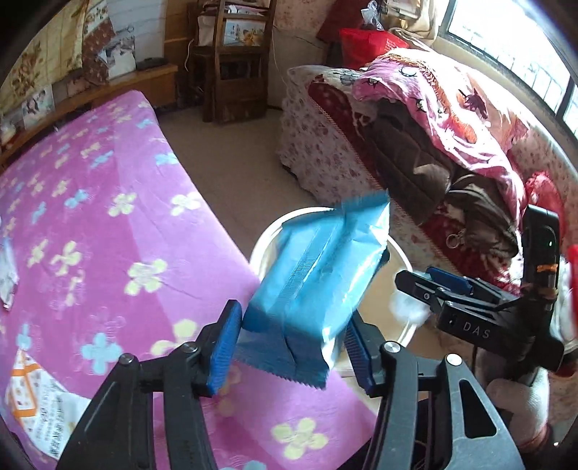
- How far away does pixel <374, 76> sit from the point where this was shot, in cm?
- 39.7 cm
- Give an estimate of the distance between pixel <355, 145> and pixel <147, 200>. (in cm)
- 54.4 cm
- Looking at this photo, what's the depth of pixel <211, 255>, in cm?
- 18.8 cm
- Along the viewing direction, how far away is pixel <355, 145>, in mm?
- 555 mm
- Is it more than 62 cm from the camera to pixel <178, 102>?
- yes
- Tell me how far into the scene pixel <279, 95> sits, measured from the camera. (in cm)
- 127.7 cm
